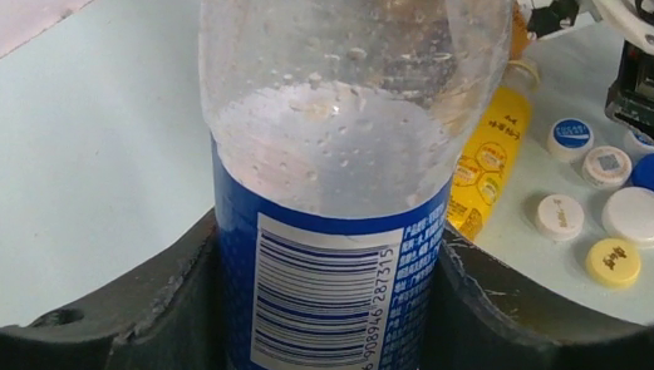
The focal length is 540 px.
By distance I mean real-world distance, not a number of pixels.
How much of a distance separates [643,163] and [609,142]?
1.15 inches

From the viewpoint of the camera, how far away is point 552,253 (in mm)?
353

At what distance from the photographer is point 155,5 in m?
0.589

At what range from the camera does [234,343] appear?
0.102 metres

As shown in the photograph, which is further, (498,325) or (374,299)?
(374,299)

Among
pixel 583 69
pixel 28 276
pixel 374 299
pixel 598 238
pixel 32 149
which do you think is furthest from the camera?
pixel 32 149

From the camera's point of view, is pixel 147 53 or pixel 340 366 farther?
pixel 147 53

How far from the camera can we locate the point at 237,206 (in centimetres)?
8.4

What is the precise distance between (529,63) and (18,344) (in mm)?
410

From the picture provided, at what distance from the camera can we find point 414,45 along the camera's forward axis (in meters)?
0.071

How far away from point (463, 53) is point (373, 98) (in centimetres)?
1.5

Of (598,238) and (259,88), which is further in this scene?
(598,238)

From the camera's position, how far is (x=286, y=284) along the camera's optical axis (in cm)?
8.5

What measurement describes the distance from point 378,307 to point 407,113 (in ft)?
0.110

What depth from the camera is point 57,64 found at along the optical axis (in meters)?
0.576

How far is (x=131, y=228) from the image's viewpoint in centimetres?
44.4

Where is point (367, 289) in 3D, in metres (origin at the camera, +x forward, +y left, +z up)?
(0.086, -0.006, -0.016)

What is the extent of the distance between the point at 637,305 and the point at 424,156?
1.023ft

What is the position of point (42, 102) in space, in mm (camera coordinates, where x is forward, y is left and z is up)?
(551, 293, 86)

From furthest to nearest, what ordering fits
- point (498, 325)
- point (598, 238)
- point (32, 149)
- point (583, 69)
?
point (32, 149) → point (583, 69) → point (598, 238) → point (498, 325)

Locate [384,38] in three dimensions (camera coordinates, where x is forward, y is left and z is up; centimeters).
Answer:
(7.0, -0.8, 1.9)

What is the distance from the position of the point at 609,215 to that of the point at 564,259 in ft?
0.134

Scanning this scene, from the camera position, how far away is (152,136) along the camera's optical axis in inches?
19.26
